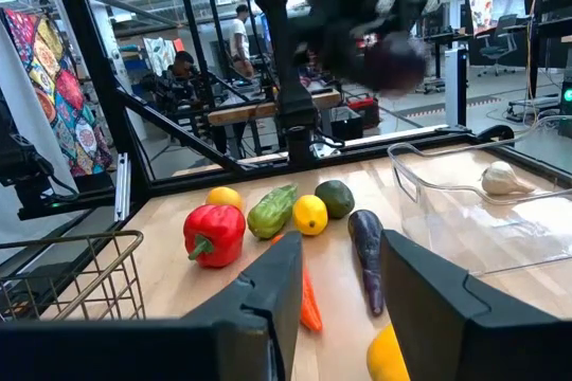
Input: A tight bounding box around the yellow bell pepper seen at (386, 365) must grow to also include the red pepper seen at (214, 227). Which side edge has to be pushed outward, the right or left one? Answer in JSON.
Output: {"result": "left"}
Input: To find the yellow bell pepper seen at (386, 365) in a copy of this photo flipped top-to-bottom, should you look on the right or left? Answer in JSON.
Output: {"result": "right"}
Input: Suppose a person claims the red pepper seen at (214, 227) is closer to the lens than the yellow bell pepper seen at (386, 365). Is that person right or wrong? Answer in JSON.
Output: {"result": "wrong"}
